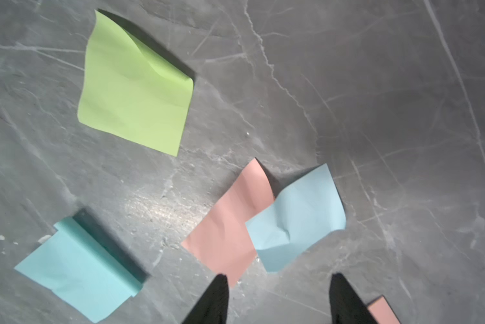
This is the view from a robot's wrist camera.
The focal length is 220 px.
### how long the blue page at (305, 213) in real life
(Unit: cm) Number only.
7.3

